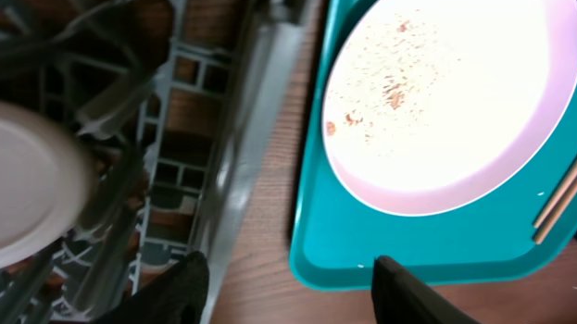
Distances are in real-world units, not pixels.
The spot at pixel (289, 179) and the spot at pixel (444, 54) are 14.3 cm apart.
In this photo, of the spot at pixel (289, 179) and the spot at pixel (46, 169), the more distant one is the spot at pixel (289, 179).
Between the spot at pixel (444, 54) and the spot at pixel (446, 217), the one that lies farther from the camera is the spot at pixel (446, 217).
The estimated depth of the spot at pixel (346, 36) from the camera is 19.0 cm.
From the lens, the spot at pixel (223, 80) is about 19.0 cm away.
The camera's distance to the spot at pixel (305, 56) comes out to 19.8 cm.
